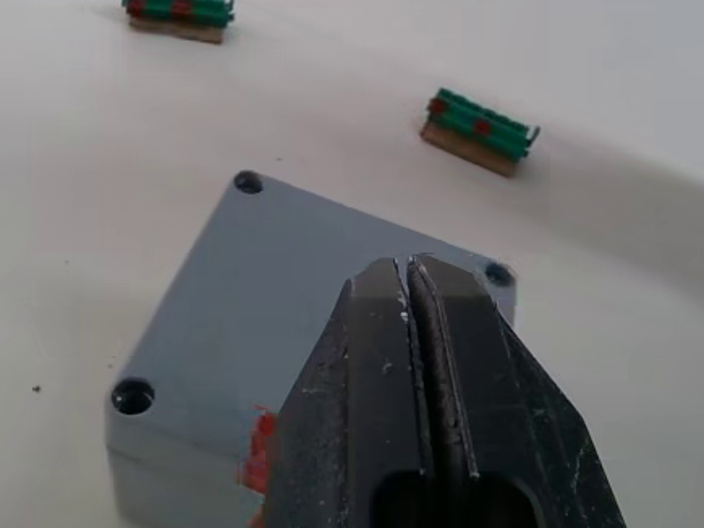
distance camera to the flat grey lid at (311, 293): 5.7 inches
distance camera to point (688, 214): 12.0 inches
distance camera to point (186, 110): 10.1 inches
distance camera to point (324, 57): 12.0 inches
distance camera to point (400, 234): 6.4 inches
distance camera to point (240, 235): 6.0 inches
